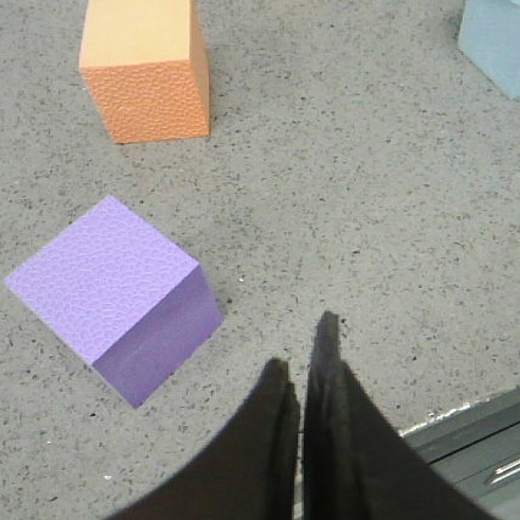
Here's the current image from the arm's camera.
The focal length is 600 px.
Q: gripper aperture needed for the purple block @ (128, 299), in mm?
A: 81 millimeters
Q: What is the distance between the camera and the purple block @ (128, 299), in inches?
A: 9.8 inches
